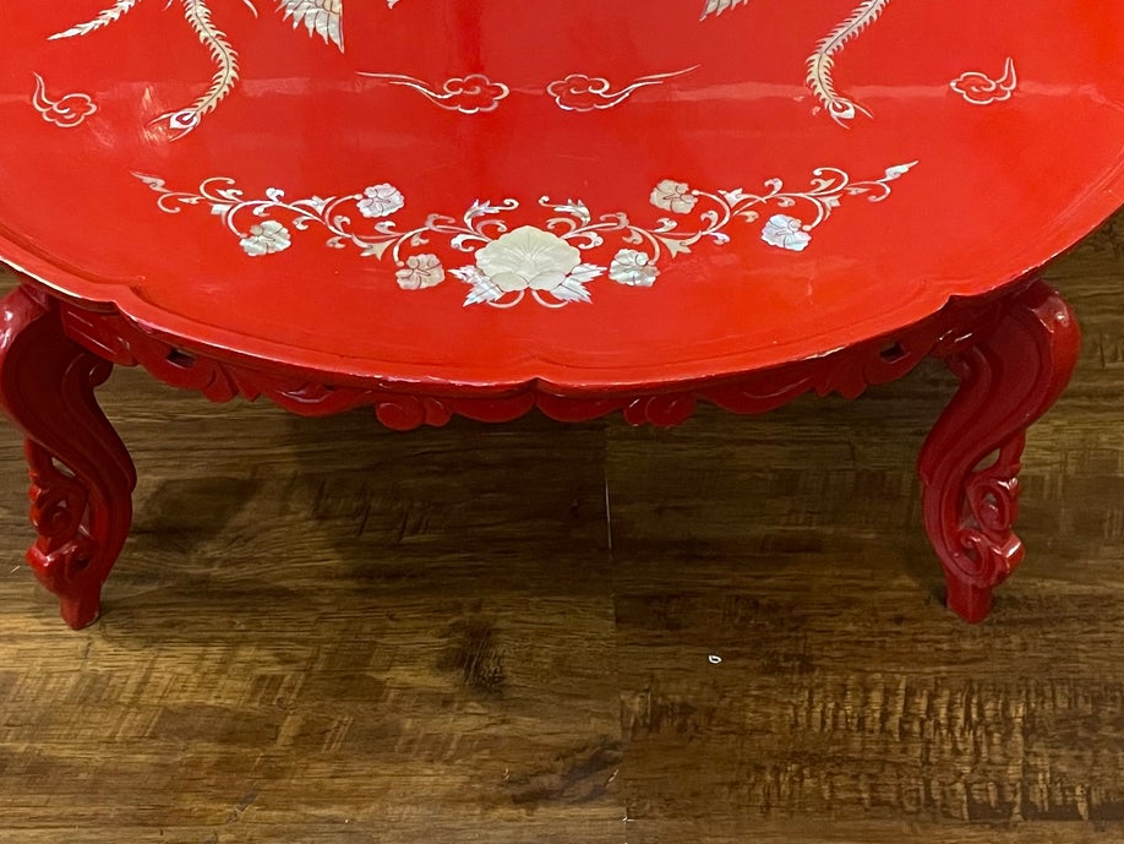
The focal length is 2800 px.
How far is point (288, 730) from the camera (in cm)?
165.2
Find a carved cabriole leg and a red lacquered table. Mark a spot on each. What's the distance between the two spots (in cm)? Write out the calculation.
Carved cabriole leg: pixel (59, 446), depth: about 161.9 cm
Red lacquered table: pixel (525, 61), depth: about 159.0 cm
Difference across the image: about 34.8 cm
Depth difference = 161.9 - 159.0 = 2.9 cm
Straight-line distance = sqrt(difference across the image^2 + depth difference^2) = sqrt(34.8^2 + 2.9^2) = 34.9 cm
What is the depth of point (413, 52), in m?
1.597
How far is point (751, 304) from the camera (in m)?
1.444
